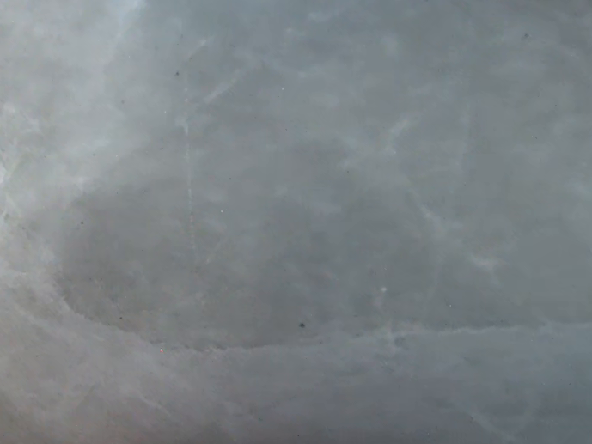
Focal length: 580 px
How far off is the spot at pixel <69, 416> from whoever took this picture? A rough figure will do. 5 inches
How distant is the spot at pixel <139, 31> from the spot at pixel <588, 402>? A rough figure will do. 5 inches
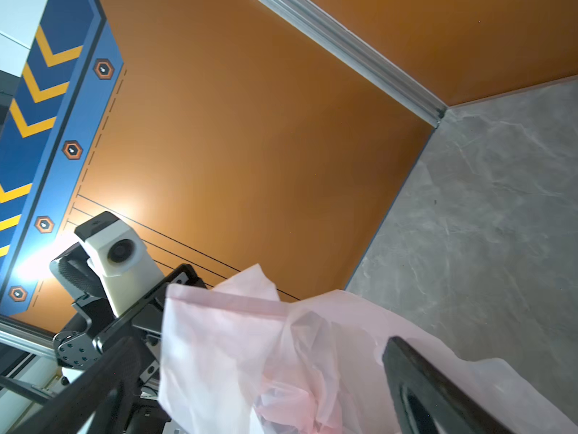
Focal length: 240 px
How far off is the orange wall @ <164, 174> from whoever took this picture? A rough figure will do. 24 inches
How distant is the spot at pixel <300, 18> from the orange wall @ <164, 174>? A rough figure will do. 20 inches
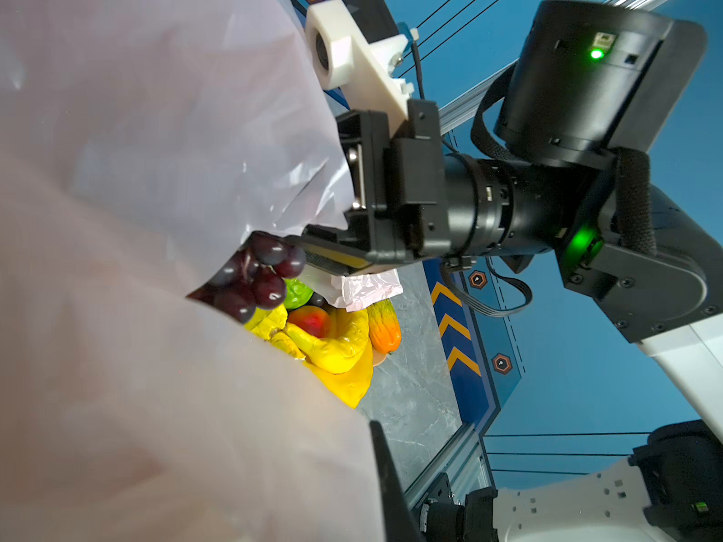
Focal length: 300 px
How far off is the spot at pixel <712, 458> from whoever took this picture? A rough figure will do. 10 inches
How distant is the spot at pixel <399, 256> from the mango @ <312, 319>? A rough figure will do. 8 inches
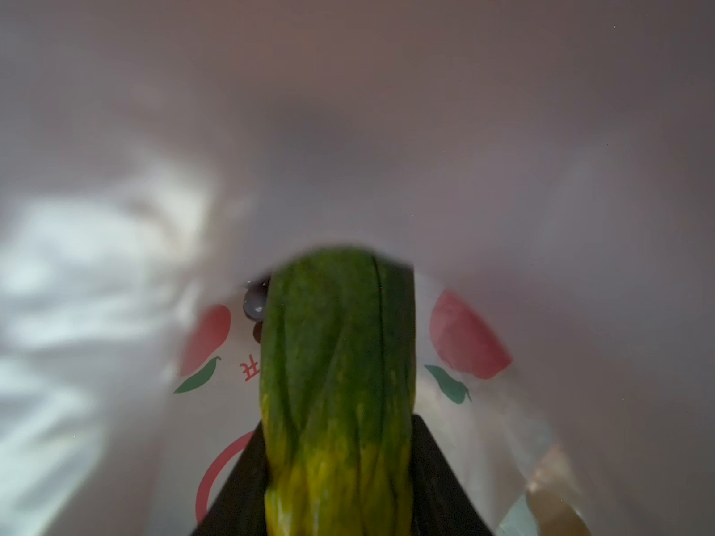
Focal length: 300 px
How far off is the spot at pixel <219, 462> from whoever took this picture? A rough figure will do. 8 inches
